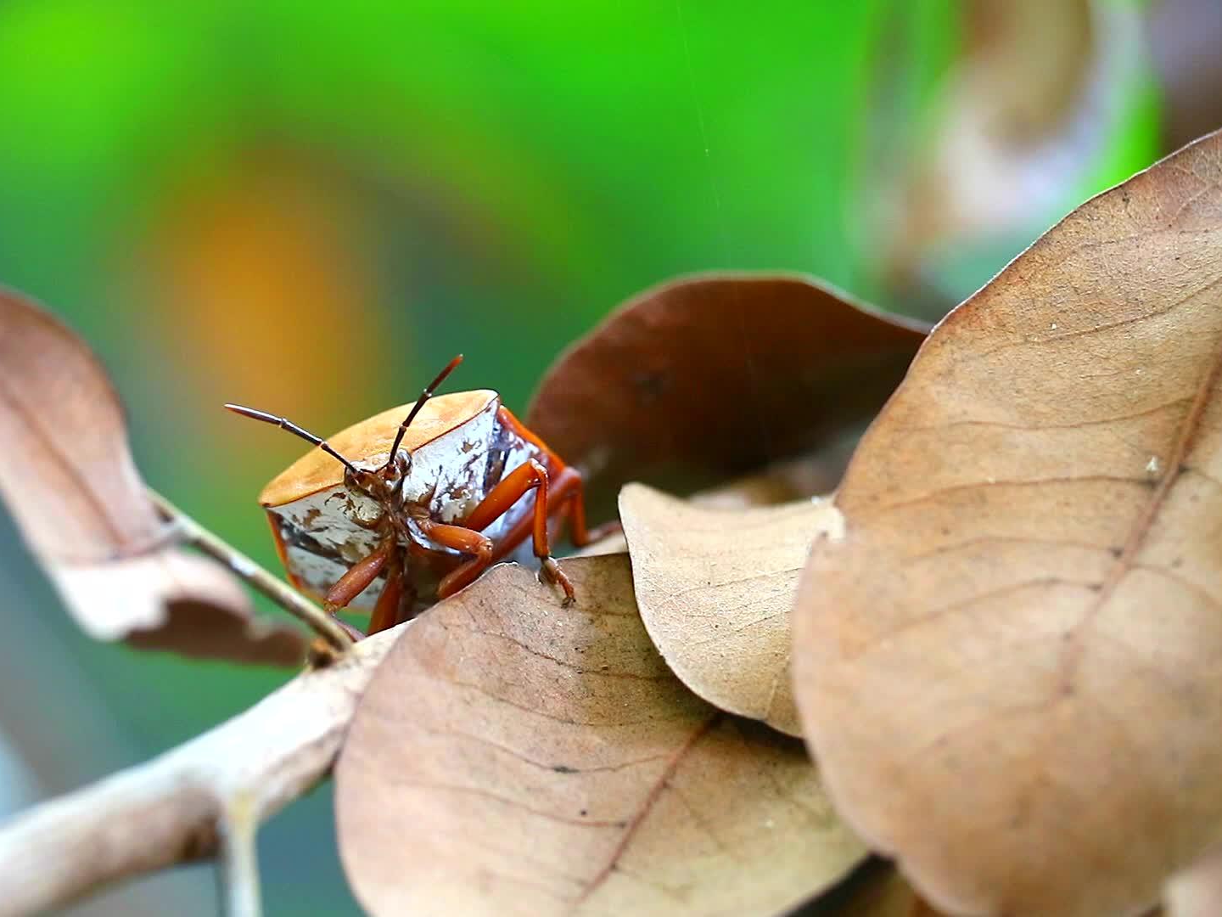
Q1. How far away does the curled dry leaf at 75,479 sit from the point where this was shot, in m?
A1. 0.112 metres

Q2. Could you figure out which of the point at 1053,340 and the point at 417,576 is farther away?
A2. the point at 417,576

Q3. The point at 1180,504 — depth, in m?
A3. 0.087 metres

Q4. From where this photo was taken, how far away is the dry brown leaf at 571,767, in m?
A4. 0.093 metres

